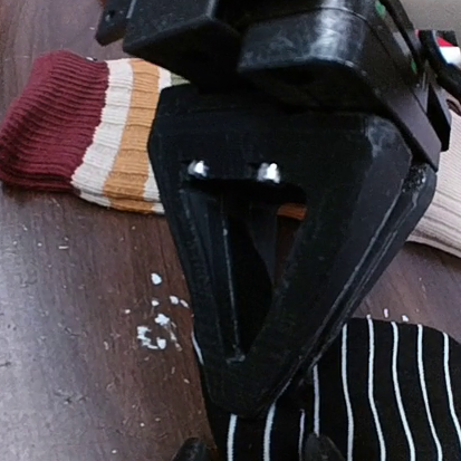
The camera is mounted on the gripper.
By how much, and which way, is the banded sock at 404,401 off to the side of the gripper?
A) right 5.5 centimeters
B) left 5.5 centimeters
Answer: A)
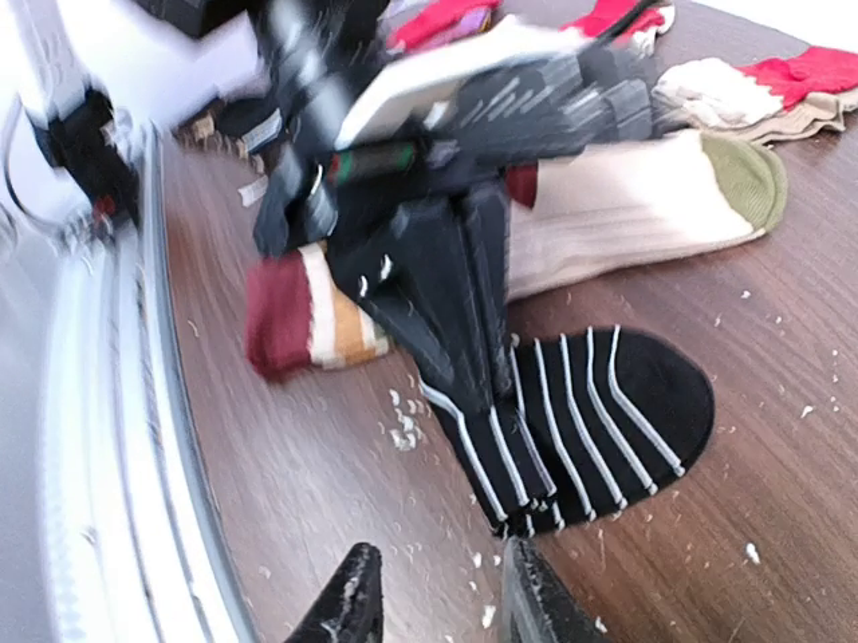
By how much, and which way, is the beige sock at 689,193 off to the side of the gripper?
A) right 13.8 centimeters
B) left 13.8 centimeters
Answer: A)
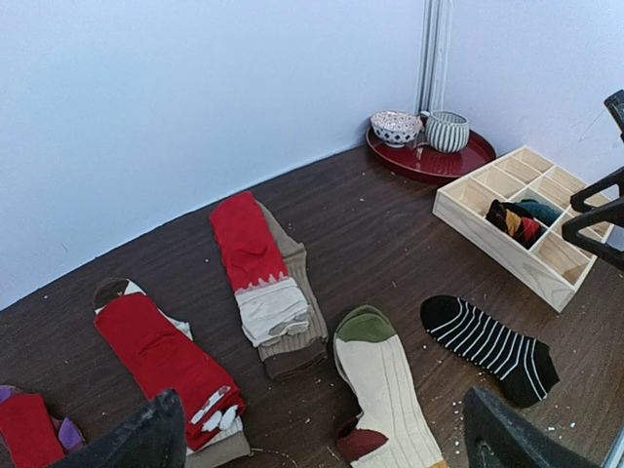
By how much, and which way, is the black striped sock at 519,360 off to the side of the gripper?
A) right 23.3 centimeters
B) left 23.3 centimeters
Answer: A)
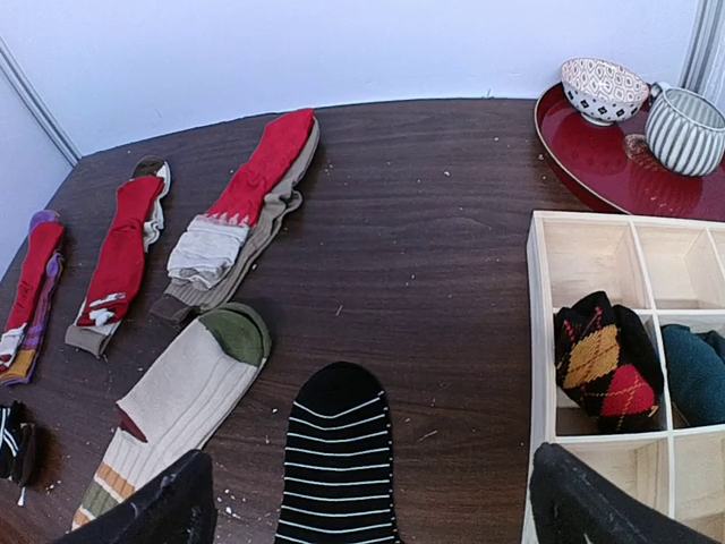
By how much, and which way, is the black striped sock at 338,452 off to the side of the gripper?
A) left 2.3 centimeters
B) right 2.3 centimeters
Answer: A)
